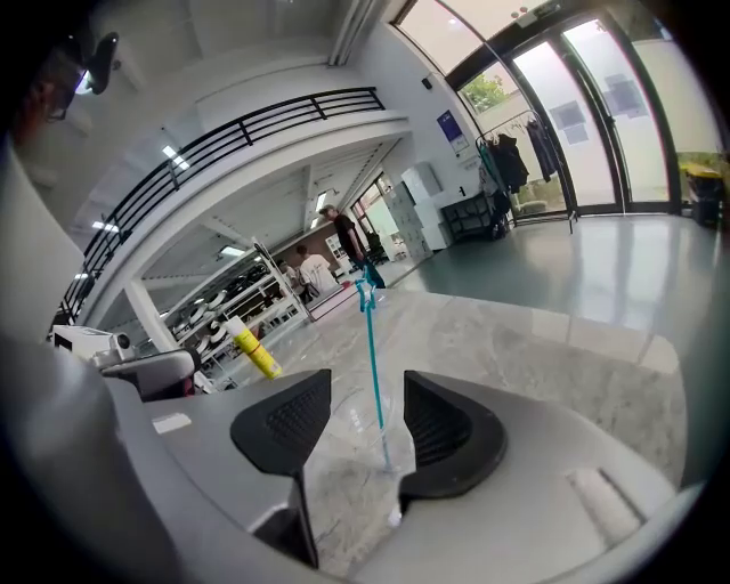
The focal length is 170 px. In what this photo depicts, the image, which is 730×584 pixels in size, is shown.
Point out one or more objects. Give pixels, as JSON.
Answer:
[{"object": "stick", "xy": [373, 366]}]

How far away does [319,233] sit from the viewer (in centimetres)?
577.0

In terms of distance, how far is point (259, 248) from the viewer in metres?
2.041

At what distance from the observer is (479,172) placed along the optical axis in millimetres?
2067

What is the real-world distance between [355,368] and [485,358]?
263 millimetres

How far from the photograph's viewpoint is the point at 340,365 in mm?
401

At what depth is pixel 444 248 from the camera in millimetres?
3182

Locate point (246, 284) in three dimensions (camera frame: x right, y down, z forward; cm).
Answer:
(-173.6, -3.8, 217.1)

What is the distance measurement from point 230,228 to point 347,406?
13.553 feet

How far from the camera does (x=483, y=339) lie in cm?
25.8

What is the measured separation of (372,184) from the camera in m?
4.738

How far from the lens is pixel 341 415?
26.3 centimetres

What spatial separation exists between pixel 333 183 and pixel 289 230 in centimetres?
221.6

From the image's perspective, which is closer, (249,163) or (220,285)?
(249,163)

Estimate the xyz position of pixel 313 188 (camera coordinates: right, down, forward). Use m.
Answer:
(-1.328, -2.399, 3.738)

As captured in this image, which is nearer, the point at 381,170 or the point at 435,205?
the point at 435,205

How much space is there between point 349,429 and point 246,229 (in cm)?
479.7

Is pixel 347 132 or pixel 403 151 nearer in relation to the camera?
pixel 347 132
